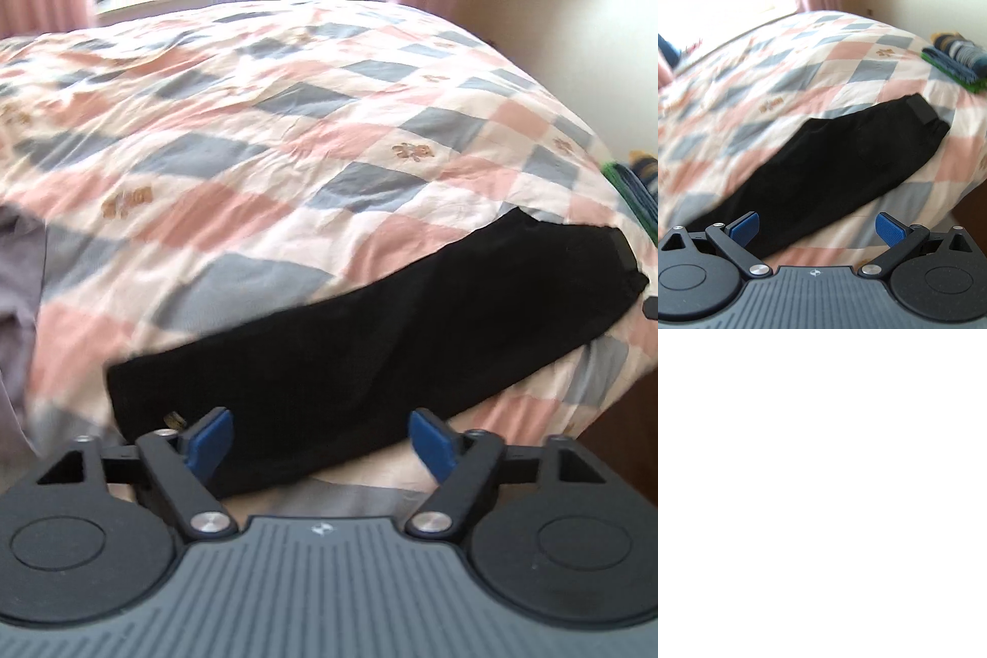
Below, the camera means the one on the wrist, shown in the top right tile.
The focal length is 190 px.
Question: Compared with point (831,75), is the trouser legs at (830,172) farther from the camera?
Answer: no

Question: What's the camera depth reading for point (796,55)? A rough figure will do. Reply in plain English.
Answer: Point (796,55) has a depth from the camera of 74 cm.

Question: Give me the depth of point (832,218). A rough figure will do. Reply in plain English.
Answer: From the lens, point (832,218) is about 35 cm away.

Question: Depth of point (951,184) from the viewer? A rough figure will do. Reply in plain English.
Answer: Relative to the camera, point (951,184) sits at a depth of 35 cm.

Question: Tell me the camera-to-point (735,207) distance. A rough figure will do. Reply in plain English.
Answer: From the viewpoint of this photo, point (735,207) is 39 cm away.

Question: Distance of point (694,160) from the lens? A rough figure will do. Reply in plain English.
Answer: In camera coordinates, point (694,160) has a depth of 53 cm.

